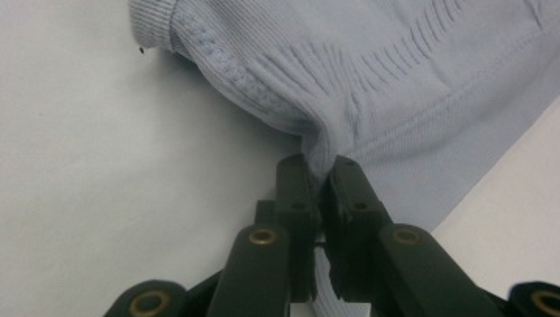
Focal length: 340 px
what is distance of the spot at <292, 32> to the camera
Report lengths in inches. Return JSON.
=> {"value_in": 3.8}
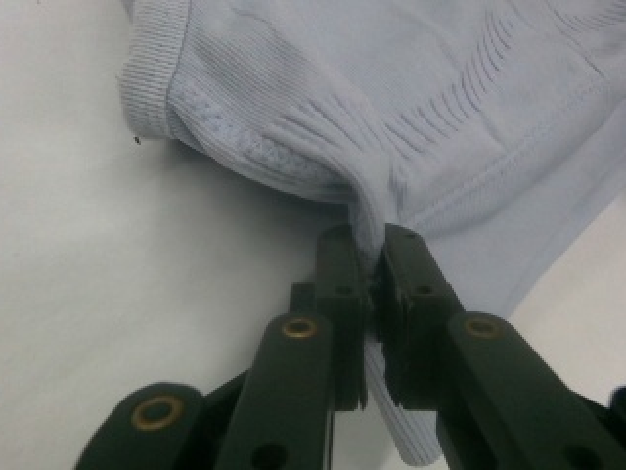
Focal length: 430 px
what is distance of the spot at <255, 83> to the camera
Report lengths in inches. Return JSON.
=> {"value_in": 3.7}
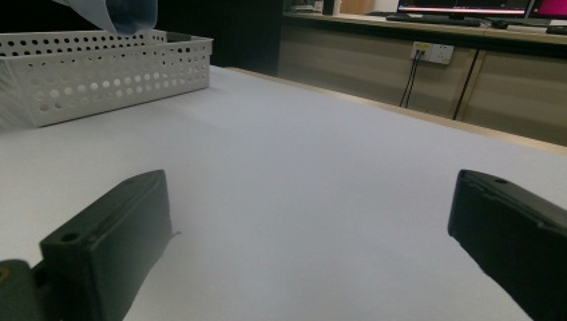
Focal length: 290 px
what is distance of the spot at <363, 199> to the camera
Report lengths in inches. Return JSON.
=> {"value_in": 10.1}
